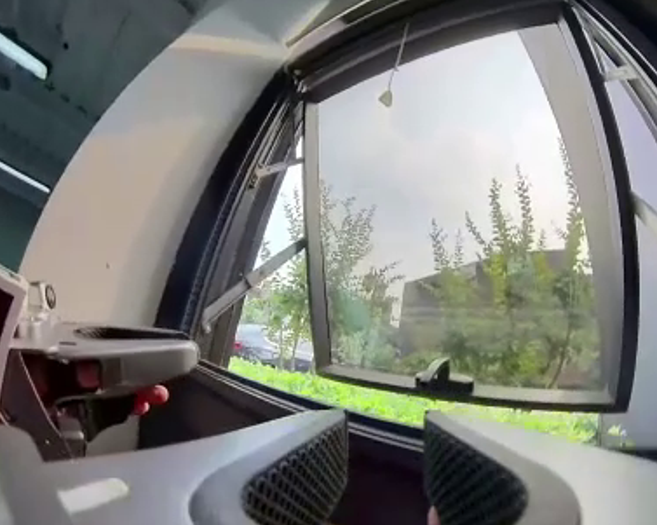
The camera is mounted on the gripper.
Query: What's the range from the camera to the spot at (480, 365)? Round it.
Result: About 44 cm.
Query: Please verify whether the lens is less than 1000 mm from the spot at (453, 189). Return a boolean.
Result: True
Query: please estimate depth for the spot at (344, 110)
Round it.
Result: About 66 cm.
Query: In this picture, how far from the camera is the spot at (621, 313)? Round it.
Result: About 25 cm.
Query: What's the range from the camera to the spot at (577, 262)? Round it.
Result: About 33 cm.
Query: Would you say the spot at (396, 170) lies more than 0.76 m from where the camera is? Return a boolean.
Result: False
